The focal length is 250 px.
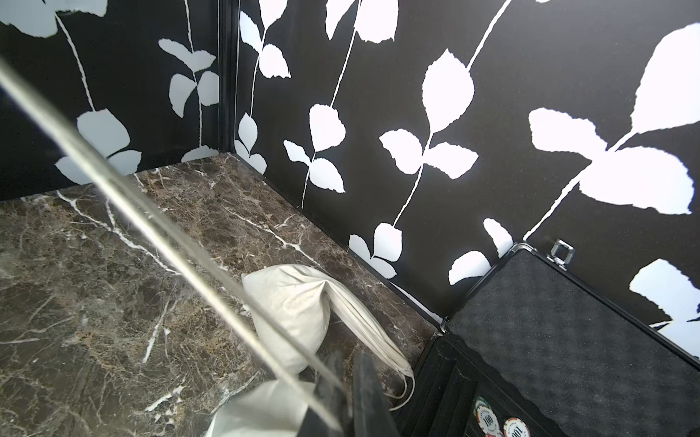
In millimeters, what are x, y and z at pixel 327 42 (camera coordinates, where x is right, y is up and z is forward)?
(-42, 307, 469)

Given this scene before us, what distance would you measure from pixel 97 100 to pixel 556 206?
808 mm

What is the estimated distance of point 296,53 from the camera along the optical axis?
0.512 metres

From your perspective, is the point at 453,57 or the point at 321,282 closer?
the point at 321,282

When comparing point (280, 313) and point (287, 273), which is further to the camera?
point (287, 273)

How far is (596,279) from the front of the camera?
0.370 m

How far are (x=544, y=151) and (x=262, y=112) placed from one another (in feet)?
1.922

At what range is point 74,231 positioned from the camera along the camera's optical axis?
394 millimetres

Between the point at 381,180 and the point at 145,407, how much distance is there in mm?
476

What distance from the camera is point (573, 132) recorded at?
1.078 ft

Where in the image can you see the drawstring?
(148, 210)

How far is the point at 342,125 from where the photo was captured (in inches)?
20.29

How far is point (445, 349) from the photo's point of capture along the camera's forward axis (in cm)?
45.6

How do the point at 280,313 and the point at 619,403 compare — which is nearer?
the point at 280,313

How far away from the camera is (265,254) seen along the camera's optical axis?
0.491 metres

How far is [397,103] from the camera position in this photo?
438 millimetres

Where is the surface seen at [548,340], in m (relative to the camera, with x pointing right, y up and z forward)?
(0.310, -0.179, 0.387)

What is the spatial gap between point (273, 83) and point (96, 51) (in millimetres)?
304
